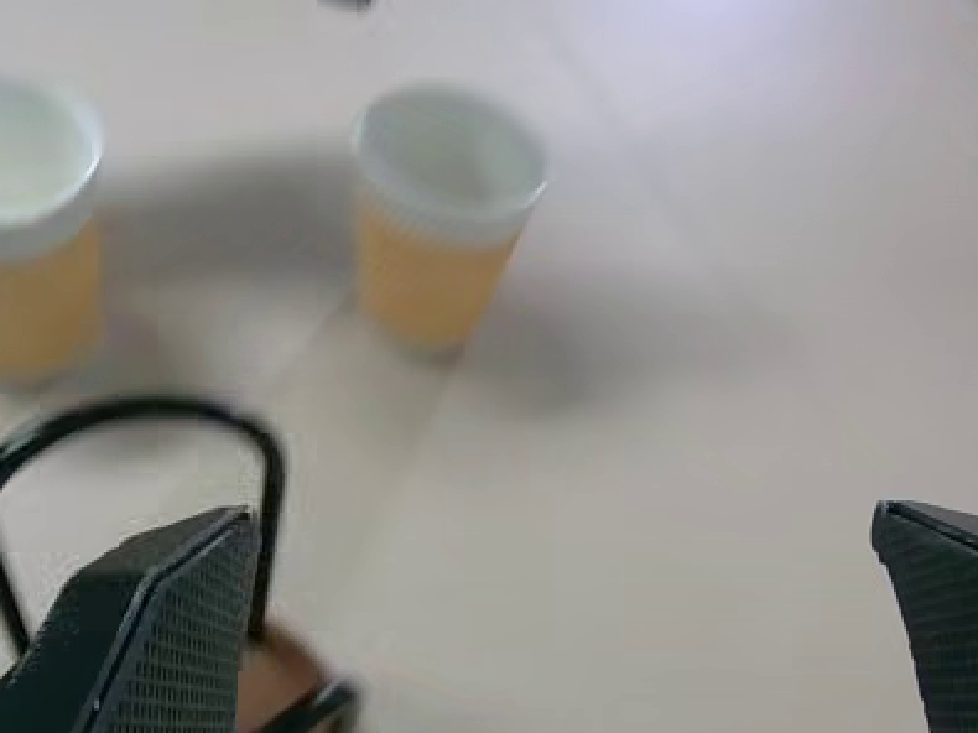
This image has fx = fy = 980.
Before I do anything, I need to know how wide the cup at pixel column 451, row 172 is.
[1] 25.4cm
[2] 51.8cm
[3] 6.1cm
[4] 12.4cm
3
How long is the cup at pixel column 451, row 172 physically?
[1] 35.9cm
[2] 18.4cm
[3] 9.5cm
3
